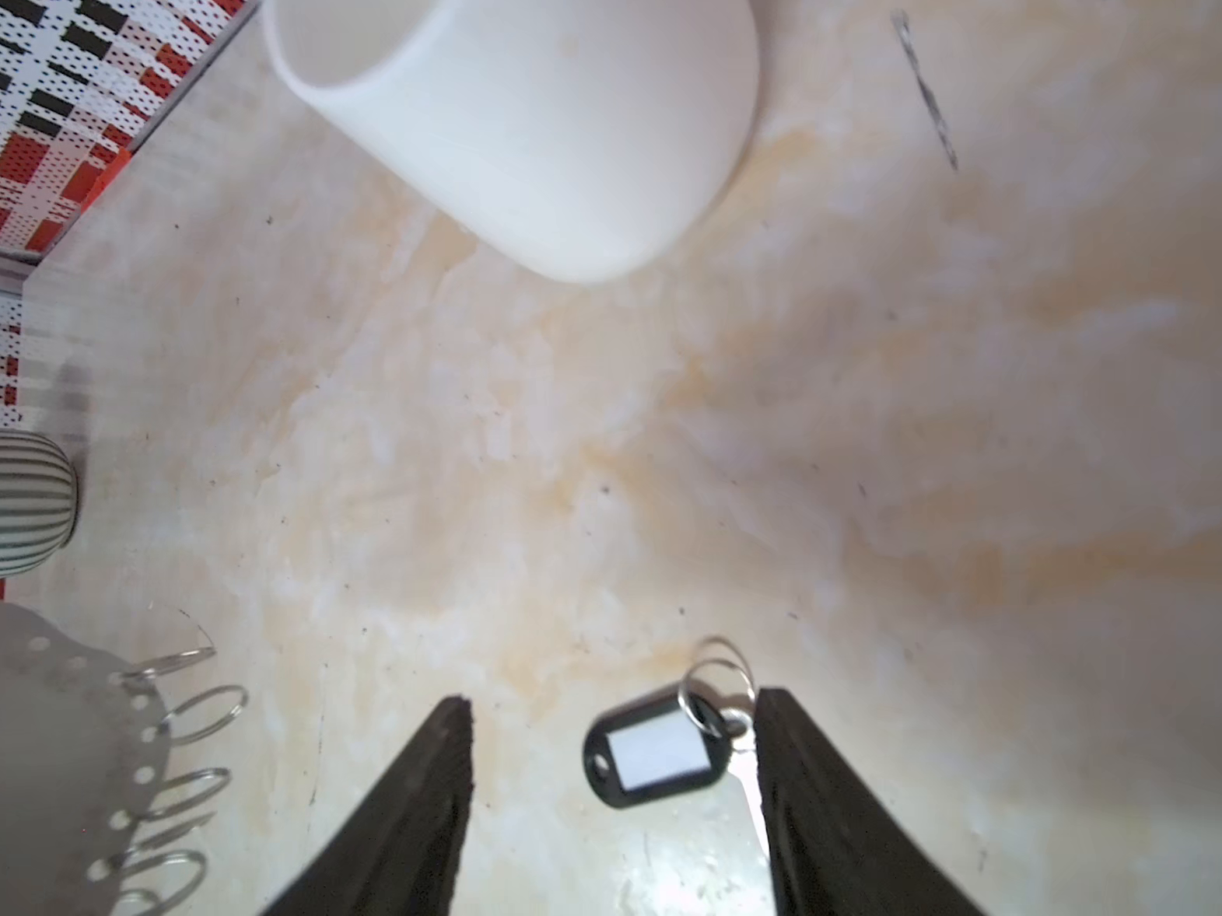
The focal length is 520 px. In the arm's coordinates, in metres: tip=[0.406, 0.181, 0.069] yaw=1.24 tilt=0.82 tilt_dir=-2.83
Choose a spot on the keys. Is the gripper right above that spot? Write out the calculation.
Keys: at (653, 755)
Going straight down, the gripper lands at: (716, 669)
Error right in the picture ≈ -0.020 m
Error up in the picture ≈ -0.025 m
Picture right, in the arm's axes = (cos(yaw), sin(yaw)) = (cos(1.24), sin(1.24)) = (0.325, 0.946)
Picture up, in the arm's axes = (-sin(yaw), cos(yaw)) = (-0.946, 0.325)
Move = error right × picture right + error up × picture up = -0.020 × (0.325, 0.946) + (-0.025) × (-0.946, 0.325) = (0.017, -0.027) m
Target = tip + move = (0.406, 0.181) + (0.017, -0.027) = (0.423, 0.154) m
Length of the move = √(0.017² + (-0.027)²) = 0.032 m
Lined up (within 0.02 m)? 0.032 ≥ 0.02, so no
